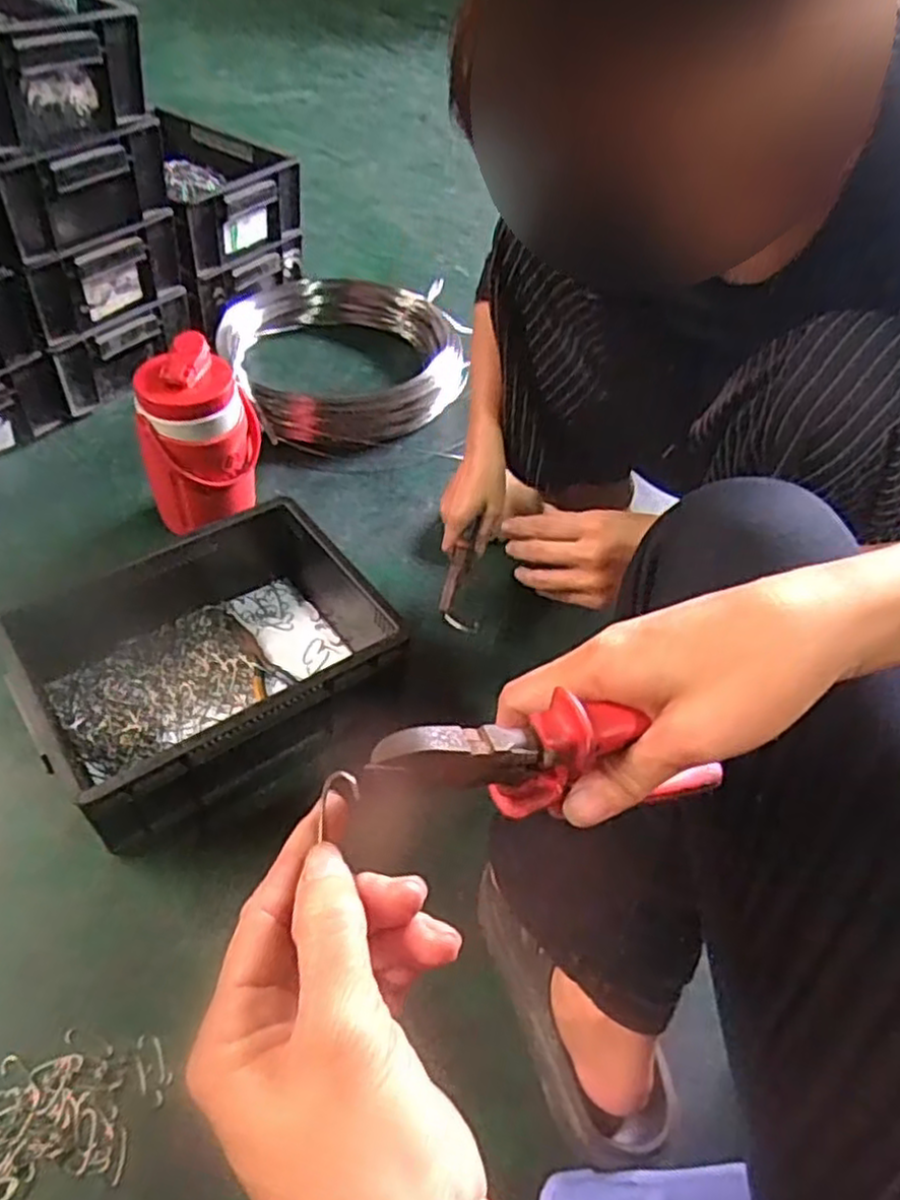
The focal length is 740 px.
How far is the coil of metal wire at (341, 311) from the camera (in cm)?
116.0
